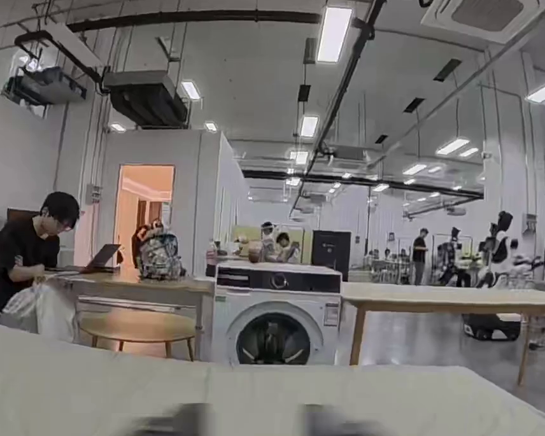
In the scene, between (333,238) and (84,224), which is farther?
(333,238)

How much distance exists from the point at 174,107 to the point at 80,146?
6.178 feet

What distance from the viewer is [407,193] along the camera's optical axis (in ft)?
28.056

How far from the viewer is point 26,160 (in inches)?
208.05

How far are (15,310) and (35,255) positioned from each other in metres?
0.329

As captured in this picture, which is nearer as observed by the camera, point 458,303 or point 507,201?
point 458,303

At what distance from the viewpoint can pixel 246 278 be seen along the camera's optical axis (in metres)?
1.629

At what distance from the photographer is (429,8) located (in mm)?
2967

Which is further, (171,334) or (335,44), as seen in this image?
(335,44)

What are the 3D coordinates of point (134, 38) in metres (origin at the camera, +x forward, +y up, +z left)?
(6.737, 3.857, 2.854)

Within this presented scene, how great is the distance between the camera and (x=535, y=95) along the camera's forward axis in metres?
4.348

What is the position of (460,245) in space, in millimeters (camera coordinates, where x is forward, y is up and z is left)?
(6373, -465, -3622)

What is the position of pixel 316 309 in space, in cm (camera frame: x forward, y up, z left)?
(161.6, -41.5, -20.3)

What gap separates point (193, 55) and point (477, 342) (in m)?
7.825

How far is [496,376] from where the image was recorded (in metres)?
2.509

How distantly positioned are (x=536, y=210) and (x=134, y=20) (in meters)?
7.285

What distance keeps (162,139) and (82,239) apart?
2450 millimetres

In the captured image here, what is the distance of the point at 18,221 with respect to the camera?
171.6 centimetres

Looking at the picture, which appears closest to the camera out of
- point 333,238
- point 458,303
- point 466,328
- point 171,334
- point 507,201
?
point 458,303

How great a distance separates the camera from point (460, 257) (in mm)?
6250

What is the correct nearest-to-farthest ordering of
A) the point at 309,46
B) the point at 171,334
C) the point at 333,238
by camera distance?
the point at 171,334 < the point at 309,46 < the point at 333,238

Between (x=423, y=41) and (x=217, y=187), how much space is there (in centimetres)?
514.8

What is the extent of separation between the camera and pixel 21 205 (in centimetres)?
515.1
